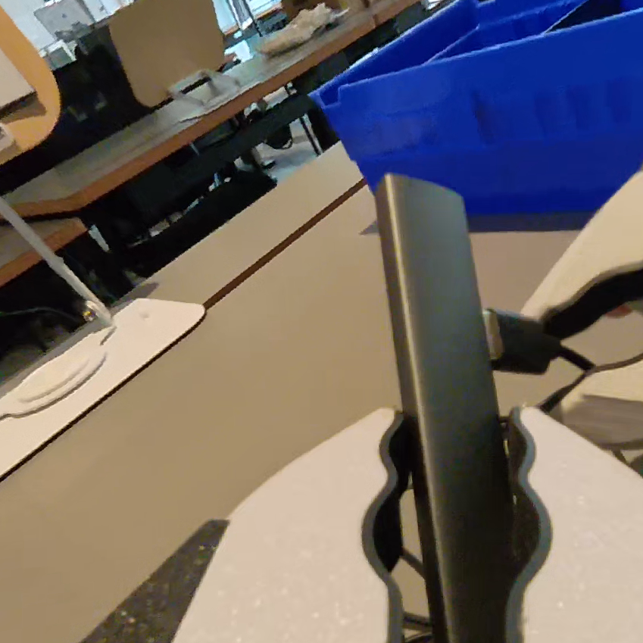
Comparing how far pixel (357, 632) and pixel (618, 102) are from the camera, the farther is pixel (618, 102).
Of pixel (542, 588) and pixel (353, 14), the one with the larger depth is pixel (353, 14).
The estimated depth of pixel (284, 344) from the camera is 16.9 inches.
